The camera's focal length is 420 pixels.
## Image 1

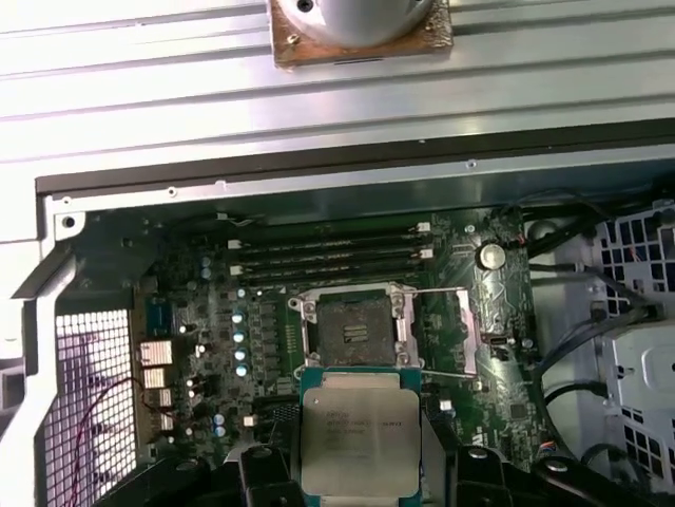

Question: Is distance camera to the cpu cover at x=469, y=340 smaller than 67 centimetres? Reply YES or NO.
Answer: YES.

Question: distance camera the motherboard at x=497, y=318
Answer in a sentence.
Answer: In this image, the depth of the motherboard at x=497, y=318 is roughly 33.1 centimetres.

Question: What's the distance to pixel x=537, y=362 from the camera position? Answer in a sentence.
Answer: From the viewpoint of this photo, pixel x=537, y=362 is 32.2 centimetres away.

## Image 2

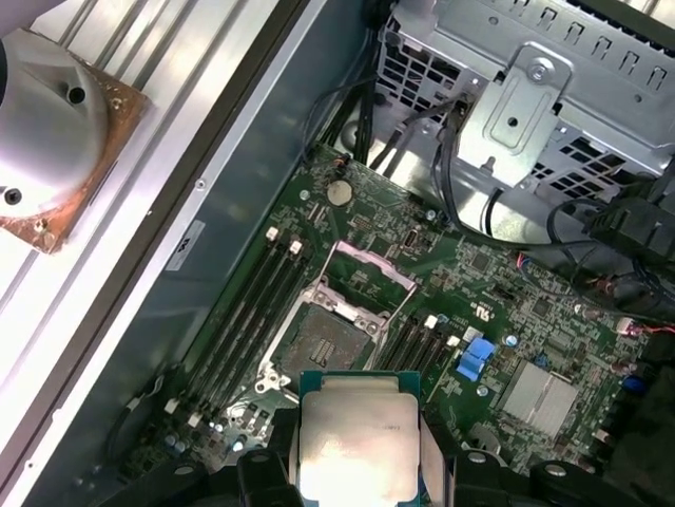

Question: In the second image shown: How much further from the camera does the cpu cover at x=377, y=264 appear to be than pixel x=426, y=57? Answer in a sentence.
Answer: Seen from the camera, the cpu cover at x=377, y=264 lies further off than pixel x=426, y=57 by about 5.8 centimetres.

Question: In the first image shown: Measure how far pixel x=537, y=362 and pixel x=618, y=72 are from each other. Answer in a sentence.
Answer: The estimated distance from pixel x=618, y=72 to pixel x=537, y=362 is 26.1 centimetres.

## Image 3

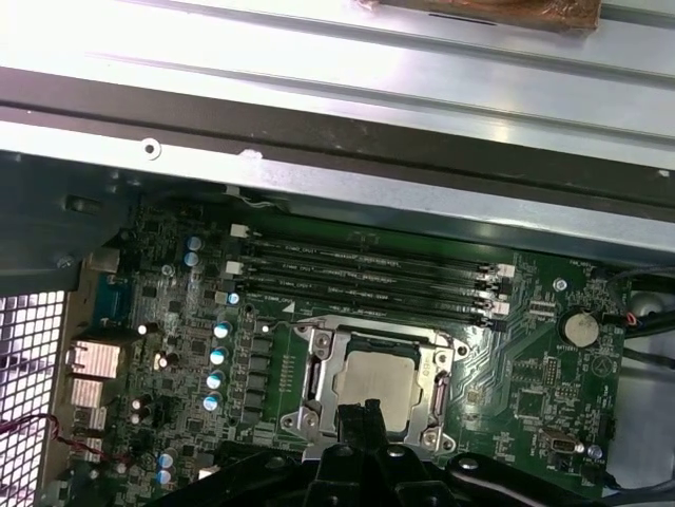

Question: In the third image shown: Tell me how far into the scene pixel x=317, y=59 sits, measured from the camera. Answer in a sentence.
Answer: Along the camera's viewing axis, pixel x=317, y=59 is 26.7 centimetres out.

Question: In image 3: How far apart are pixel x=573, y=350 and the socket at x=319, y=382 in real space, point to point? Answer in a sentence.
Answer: distance from pixel x=573, y=350 to the socket at x=319, y=382 is roughly 15.1 centimetres

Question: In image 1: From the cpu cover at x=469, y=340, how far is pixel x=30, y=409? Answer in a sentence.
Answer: Measured in 3D, the distance from the cpu cover at x=469, y=340 to pixel x=30, y=409 is 28.5 centimetres.

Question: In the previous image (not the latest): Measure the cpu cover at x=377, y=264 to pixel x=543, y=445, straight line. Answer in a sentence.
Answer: The cpu cover at x=377, y=264 and pixel x=543, y=445 are 18.6 centimetres apart.

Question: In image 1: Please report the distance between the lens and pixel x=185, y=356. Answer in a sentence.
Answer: From where the picture was taken, pixel x=185, y=356 is about 33.3 centimetres away.

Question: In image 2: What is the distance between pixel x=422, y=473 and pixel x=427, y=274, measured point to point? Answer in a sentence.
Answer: The 3D distance between pixel x=422, y=473 and pixel x=427, y=274 comes to 19.8 centimetres.

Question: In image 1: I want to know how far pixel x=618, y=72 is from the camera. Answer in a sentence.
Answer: The camera's distance to pixel x=618, y=72 comes out to 35.9 centimetres.

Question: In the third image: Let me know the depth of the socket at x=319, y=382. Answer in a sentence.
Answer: The camera's distance to the socket at x=319, y=382 comes out to 23.6 centimetres.

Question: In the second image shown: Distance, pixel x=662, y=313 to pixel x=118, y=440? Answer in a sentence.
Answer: The direct distance between pixel x=662, y=313 and pixel x=118, y=440 works out to 40.7 centimetres.

